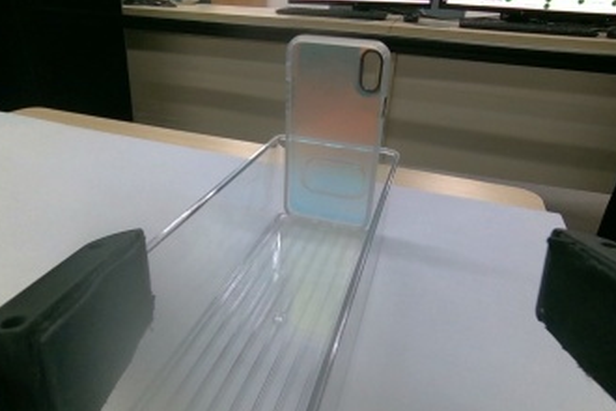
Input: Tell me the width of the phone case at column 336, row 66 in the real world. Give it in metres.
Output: Approximately 0.073 meters
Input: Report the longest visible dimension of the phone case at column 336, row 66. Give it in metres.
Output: Approximately 0.141 meters
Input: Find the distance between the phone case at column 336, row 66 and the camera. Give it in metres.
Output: Approximately 0.284 meters
